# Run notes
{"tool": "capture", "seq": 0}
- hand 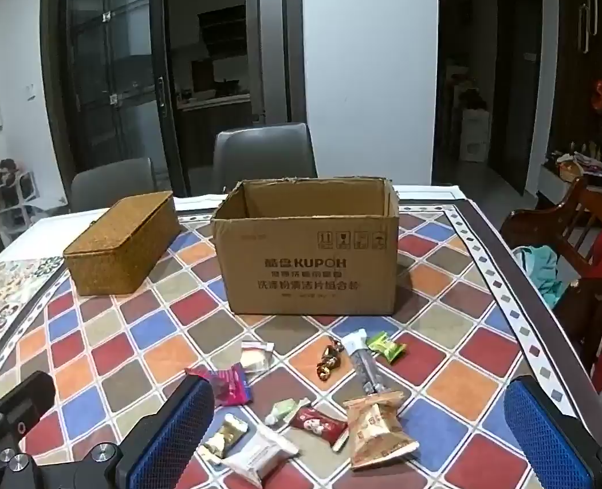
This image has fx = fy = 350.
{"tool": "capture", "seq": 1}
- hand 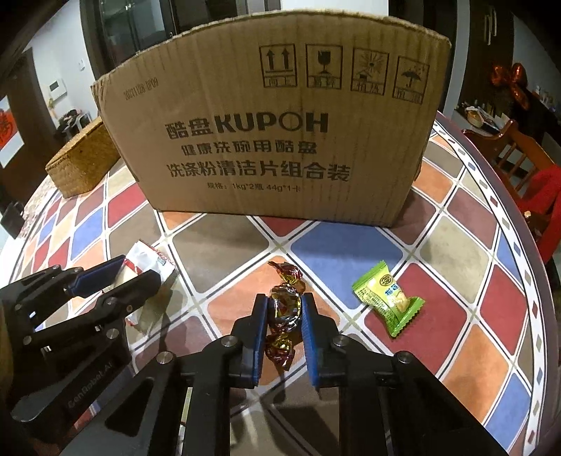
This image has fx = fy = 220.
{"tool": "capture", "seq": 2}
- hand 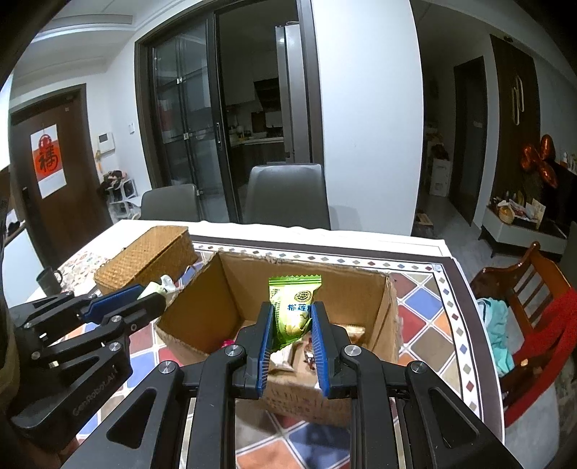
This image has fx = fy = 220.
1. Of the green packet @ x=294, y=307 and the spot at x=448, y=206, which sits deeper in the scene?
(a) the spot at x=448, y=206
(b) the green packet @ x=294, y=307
(a) the spot at x=448, y=206
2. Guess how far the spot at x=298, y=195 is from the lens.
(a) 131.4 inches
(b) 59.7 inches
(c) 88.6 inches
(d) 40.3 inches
(d) 40.3 inches
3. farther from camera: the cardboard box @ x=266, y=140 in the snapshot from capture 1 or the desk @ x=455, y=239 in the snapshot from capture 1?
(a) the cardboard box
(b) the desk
(b) the desk
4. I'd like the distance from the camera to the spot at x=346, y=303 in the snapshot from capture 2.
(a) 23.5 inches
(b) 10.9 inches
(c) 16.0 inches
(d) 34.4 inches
(b) 10.9 inches
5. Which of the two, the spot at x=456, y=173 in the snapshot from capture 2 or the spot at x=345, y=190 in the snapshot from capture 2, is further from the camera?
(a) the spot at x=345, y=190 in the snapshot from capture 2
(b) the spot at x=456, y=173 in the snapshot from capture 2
(b) the spot at x=456, y=173 in the snapshot from capture 2
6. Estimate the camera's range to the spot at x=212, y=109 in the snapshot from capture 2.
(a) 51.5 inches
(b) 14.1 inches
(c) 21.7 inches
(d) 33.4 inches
(a) 51.5 inches
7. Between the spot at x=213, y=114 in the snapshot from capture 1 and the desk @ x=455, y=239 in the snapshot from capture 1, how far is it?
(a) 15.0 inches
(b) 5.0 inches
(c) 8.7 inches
(c) 8.7 inches
